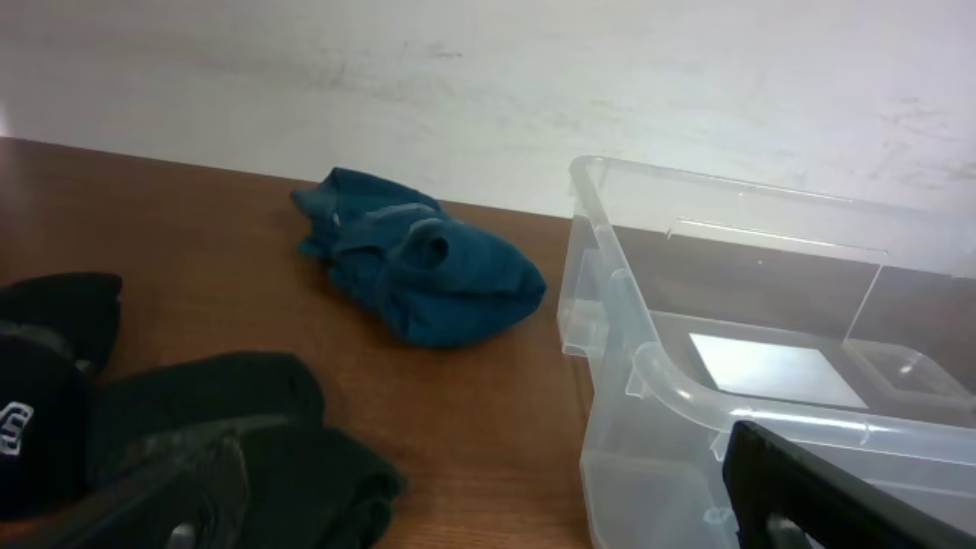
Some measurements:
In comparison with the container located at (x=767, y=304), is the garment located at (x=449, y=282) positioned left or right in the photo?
left
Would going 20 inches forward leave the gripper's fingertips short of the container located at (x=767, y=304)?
nope
